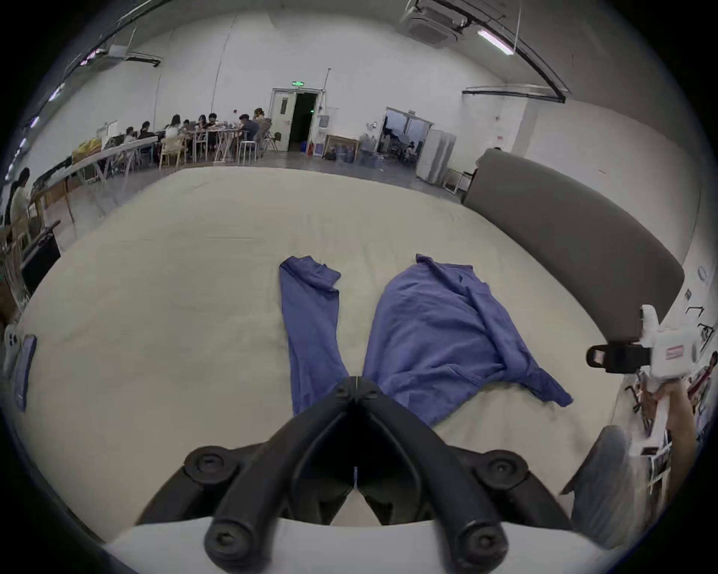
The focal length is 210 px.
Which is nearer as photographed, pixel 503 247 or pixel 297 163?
pixel 503 247

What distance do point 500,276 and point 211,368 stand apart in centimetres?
71.9

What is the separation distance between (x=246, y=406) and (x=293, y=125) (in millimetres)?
7655

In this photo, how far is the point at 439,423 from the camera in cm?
20.6

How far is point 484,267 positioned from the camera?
1.904 feet

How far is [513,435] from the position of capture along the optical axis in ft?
0.643

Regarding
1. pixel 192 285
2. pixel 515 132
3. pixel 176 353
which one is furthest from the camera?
pixel 515 132

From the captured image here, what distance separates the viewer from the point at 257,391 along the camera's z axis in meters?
0.193

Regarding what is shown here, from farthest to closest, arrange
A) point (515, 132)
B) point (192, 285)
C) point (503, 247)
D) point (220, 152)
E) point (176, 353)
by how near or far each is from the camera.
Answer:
point (515, 132) → point (220, 152) → point (503, 247) → point (192, 285) → point (176, 353)

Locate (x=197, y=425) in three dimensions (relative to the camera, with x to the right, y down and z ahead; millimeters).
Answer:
(-162, 138, 142)

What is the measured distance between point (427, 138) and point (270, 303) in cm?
774.6

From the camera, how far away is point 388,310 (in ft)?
0.987

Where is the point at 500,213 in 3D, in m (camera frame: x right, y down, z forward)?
(0.890, -0.468, 1.097)

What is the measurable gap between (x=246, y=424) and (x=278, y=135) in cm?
696.4

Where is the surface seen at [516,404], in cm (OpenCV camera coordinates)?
(24.2, 18.0, 23.4)

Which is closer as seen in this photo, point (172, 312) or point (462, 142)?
point (172, 312)

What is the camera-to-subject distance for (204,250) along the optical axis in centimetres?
34.6

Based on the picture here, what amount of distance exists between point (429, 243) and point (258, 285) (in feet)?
1.598

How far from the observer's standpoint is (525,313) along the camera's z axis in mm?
436

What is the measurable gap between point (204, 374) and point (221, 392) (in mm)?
31

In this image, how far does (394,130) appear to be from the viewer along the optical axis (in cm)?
599.3

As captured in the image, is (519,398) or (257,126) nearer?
(519,398)

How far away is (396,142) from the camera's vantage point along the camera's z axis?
6344mm
